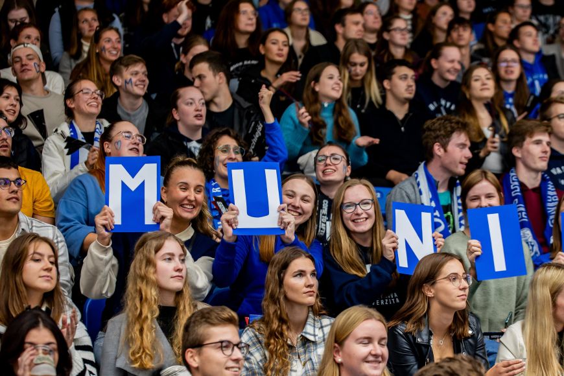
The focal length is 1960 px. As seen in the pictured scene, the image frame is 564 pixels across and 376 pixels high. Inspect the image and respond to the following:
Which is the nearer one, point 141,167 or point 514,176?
point 141,167

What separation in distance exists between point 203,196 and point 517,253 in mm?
2021

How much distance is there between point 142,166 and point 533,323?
96.8 inches

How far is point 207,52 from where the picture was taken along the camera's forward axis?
52.5 feet

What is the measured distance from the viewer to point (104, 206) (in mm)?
11375

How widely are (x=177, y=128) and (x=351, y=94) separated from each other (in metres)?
3.16

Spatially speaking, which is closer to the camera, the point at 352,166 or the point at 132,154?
the point at 132,154

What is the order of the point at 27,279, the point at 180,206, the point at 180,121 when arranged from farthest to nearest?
the point at 180,121, the point at 180,206, the point at 27,279

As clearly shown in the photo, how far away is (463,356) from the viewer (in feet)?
27.9

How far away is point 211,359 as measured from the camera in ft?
29.5

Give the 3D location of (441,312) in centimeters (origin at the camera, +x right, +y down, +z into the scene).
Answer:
(91, 71, 1121)

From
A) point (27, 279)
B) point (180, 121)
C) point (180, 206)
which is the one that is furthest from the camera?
point (180, 121)

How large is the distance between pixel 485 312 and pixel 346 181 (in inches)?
49.4

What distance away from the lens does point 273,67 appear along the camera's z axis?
689 inches

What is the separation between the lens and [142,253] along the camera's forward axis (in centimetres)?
1059

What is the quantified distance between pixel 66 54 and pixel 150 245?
726 cm

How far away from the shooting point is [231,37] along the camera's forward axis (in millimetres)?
18031

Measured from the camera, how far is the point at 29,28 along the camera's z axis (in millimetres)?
16344

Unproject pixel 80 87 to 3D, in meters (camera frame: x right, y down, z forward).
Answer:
(-1.47, -0.73, 14.25)

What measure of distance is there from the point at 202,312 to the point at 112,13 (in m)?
9.74

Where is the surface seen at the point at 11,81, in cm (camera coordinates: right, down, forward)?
(-198, -78, 1438)

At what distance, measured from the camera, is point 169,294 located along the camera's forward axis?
10.6 meters

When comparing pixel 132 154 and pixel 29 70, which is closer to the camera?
pixel 132 154
